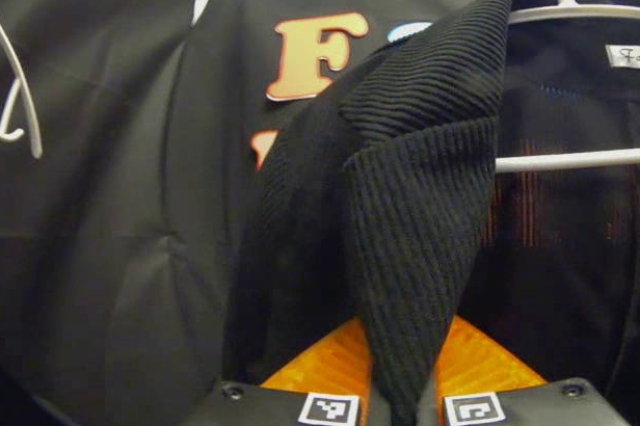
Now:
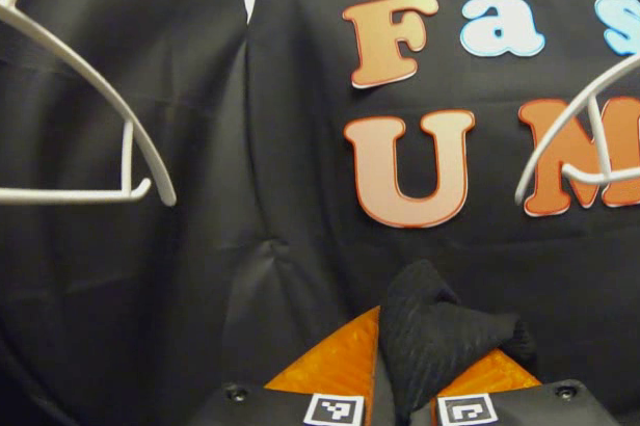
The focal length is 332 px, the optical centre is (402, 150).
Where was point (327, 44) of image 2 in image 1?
[256, 54]
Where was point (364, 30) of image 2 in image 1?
[291, 45]
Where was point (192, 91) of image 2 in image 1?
[122, 81]
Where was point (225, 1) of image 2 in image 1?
[177, 0]
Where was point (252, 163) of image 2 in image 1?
[165, 159]
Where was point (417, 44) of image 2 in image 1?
[337, 63]
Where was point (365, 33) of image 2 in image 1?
[291, 48]
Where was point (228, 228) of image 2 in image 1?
[130, 216]
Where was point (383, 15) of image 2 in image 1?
[313, 32]
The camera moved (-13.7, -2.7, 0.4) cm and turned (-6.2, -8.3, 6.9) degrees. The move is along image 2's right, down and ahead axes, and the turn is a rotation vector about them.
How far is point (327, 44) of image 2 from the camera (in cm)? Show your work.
Match in image 1: (256, 54)
Lens distortion: too large to triangulate
Estimated depth ~ 93.3 cm
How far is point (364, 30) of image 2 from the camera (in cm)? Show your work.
Match in image 1: (291, 45)
Lens distortion: too large to triangulate
Estimated depth ~ 91.0 cm
